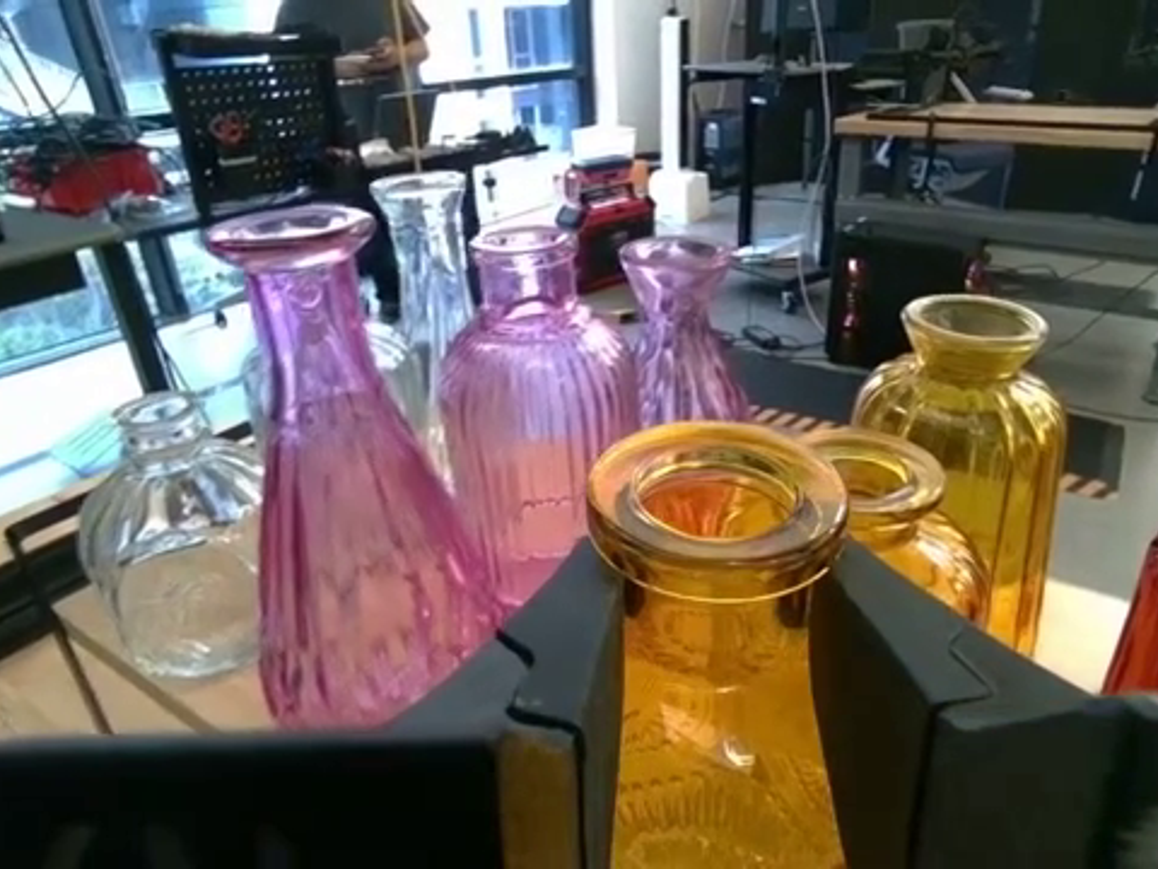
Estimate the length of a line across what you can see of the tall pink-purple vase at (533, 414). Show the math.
Real size ≈ 5.9 cm
Edges: (444, 427), (637, 399)
Size in the image = √((637 − 444)² + (427 − 399)²) = 195 px
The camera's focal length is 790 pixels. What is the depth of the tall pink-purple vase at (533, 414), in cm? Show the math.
Distance = focal length × real size ÷ size in the image = 790 × 5.9 ÷ 195 = 23.9 cm
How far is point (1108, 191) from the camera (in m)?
2.730
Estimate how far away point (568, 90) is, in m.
4.843
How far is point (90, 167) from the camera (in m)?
2.063
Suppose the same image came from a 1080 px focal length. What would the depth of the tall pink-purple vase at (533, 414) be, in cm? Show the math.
Distance = focal length × real size ÷ size in the image = 1080 × 5.9 ÷ 195 = 32.7 cm
